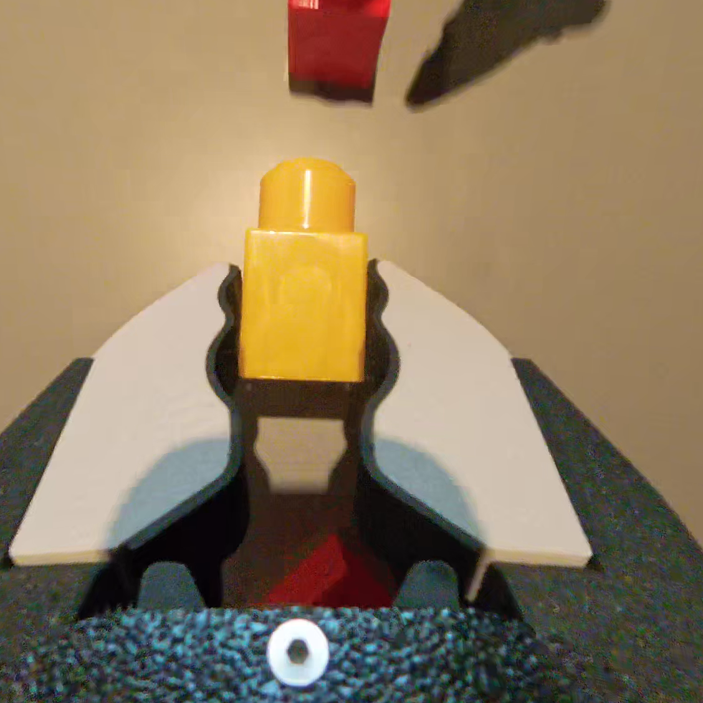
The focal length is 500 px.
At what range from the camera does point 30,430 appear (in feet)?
0.247

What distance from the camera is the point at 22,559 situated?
0.197 feet

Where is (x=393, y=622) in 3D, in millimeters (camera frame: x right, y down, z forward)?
(4, 28, 56)

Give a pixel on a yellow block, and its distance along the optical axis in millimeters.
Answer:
[301,317], 124 millimeters

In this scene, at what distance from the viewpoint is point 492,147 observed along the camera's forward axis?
190mm

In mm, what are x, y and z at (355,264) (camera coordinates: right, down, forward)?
(0, -23, 125)

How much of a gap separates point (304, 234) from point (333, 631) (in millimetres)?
91

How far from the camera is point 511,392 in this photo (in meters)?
0.092

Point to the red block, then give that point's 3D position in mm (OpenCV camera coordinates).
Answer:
(336,0), at (-5, -106, 142)

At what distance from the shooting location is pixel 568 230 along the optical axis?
7.58 inches

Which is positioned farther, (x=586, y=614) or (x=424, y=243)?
(x=424, y=243)

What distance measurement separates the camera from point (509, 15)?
193 mm

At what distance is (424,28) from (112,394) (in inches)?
7.18

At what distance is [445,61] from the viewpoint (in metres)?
0.189

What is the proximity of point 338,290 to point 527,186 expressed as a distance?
0.106 metres

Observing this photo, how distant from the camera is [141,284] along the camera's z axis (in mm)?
170

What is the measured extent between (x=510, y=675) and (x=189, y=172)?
172 millimetres
